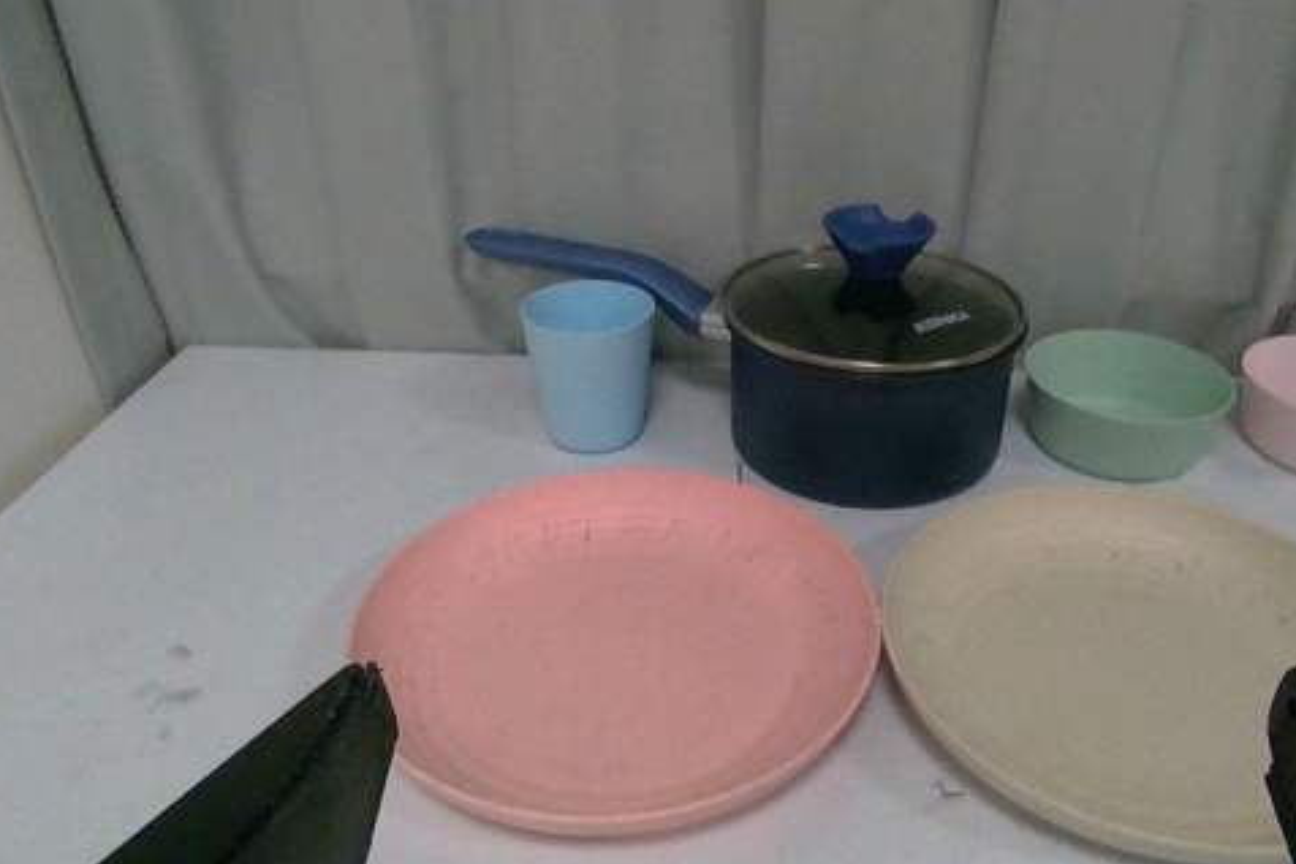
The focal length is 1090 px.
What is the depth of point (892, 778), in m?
0.425
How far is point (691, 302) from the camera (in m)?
0.637
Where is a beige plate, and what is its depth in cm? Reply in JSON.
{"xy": [1158, 658], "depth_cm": 47.6}
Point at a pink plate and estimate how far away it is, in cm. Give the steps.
Position in the image: (618, 637)
Endpoints: (349, 653), (878, 653)
Size in pixels = 878 - 349 = 529 px
Actual size ~ 21.9 cm
Depth = focal length * actual size / size in pixels = 1090 * 21.9 / 529 = 45.1 cm
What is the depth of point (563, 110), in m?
0.630
